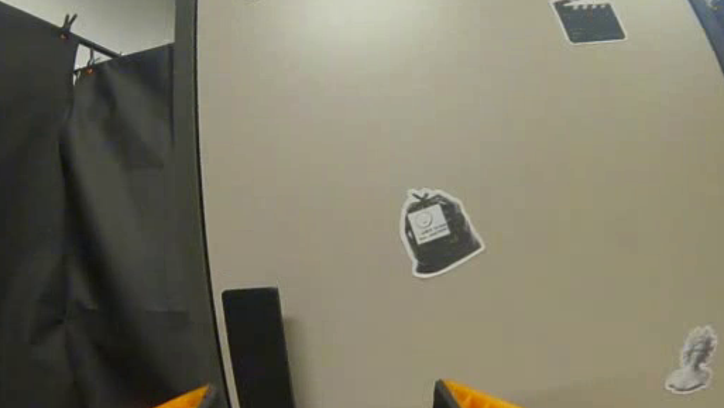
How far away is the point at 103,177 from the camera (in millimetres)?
937

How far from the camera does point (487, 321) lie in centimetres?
23.1

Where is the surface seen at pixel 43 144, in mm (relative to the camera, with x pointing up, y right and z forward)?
(168, -801, 959)

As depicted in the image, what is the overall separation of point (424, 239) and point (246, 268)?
99 mm

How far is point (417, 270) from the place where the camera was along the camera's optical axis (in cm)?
23.9

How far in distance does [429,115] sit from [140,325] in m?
0.881

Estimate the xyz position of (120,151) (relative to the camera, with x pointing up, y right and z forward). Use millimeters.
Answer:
(133, -540, 934)

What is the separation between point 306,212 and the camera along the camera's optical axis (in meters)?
0.251

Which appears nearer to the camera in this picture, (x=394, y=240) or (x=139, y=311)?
(x=394, y=240)

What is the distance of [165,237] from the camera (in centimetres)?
88.3

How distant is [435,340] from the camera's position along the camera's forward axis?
0.765ft

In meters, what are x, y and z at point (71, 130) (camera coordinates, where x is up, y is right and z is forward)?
(0.208, -0.721, 0.977)

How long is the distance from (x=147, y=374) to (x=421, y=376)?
2.824ft

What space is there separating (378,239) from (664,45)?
0.230 m

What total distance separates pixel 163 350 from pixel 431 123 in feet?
2.824

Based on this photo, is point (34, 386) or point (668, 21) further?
point (34, 386)

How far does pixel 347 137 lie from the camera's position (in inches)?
9.97

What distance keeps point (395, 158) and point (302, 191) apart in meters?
0.055

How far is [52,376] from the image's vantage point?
80.3 centimetres

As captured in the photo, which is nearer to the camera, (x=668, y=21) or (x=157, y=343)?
(x=668, y=21)

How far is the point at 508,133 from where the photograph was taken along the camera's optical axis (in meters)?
0.242
